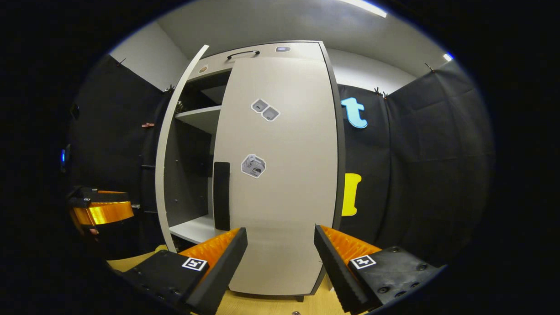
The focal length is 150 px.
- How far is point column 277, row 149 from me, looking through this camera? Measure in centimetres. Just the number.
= 26.6
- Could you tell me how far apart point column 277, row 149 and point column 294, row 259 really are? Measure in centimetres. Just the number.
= 26.1
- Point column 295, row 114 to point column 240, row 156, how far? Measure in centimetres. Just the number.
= 14.2
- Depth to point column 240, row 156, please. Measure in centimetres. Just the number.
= 26.2
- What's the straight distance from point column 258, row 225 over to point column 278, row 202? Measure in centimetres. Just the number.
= 6.6
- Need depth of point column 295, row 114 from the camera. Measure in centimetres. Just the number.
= 27.8
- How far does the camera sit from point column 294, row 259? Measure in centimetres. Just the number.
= 23.5
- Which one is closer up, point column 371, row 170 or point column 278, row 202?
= point column 278, row 202
